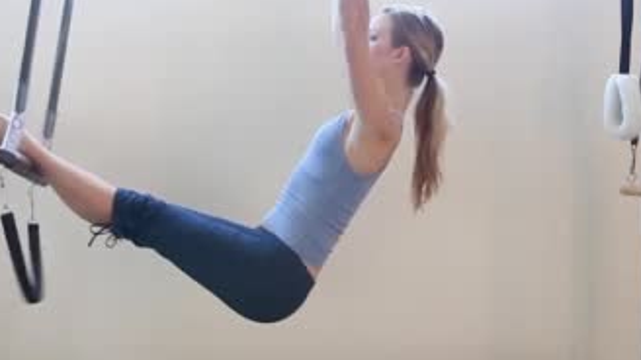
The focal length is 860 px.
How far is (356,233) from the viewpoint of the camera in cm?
274

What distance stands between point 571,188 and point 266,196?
965mm

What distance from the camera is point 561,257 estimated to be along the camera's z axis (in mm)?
2778

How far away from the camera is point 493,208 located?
9.05 feet

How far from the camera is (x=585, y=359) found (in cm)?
279

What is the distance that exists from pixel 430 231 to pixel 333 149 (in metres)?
0.71

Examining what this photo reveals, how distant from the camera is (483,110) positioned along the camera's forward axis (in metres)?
2.75

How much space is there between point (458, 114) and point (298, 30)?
0.57m

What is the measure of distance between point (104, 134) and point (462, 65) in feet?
3.78

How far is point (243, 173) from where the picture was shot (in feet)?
8.91

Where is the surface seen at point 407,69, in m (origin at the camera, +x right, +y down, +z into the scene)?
(0.22, -0.28, 2.19)

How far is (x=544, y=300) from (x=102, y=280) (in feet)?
4.61

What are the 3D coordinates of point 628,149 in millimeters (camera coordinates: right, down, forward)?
(974, -97, 2784)

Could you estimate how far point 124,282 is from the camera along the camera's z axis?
2714mm

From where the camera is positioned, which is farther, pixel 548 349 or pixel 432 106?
pixel 548 349

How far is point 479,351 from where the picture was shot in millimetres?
2774

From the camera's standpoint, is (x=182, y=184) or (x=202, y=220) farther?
(x=182, y=184)

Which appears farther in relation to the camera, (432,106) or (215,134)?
(215,134)

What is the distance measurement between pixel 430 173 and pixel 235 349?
2.97 ft

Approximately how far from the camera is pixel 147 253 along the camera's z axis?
272cm

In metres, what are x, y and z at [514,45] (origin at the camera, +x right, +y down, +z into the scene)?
(0.61, -0.42, 2.74)
